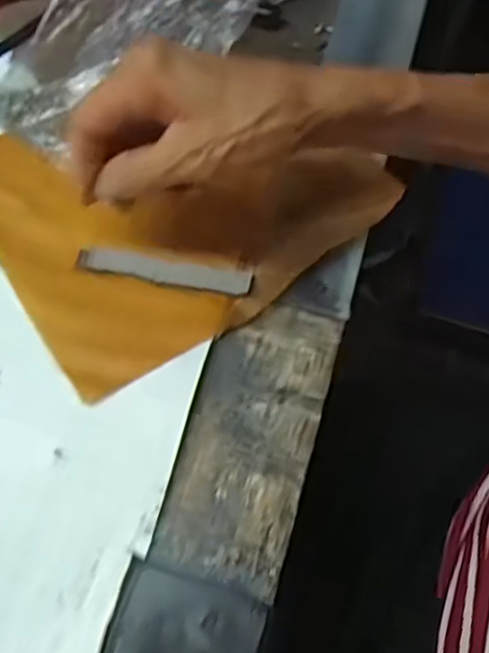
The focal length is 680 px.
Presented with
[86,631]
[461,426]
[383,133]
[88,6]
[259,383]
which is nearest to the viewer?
[86,631]

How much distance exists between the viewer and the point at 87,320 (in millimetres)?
332

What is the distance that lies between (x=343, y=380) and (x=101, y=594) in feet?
2.979

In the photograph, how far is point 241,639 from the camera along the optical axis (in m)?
0.272

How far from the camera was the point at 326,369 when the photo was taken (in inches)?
13.43

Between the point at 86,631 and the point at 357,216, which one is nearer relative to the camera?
the point at 86,631

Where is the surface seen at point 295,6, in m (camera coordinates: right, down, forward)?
(0.034, -0.212, 0.456)

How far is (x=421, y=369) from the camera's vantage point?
44.77 inches

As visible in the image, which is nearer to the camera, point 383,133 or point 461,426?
point 383,133

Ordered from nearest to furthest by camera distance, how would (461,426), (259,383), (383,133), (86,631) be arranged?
(86,631)
(383,133)
(259,383)
(461,426)

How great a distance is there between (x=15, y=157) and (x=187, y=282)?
13.2 cm

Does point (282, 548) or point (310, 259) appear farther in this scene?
point (310, 259)

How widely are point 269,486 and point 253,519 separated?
0.053 ft

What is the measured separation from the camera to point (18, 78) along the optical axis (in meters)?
0.410

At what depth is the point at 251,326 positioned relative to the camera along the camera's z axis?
347 millimetres

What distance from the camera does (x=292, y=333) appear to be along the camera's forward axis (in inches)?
13.66

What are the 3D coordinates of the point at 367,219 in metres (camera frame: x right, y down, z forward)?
(0.061, -0.053, 0.349)

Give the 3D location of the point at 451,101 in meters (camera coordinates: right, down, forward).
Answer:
(0.089, -0.097, 0.301)

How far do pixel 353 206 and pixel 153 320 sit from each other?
11.7 cm

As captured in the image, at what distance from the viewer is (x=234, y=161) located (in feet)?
0.932

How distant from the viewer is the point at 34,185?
0.378 metres

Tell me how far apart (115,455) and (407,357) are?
89.0 centimetres

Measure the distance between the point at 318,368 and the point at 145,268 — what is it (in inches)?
4.00
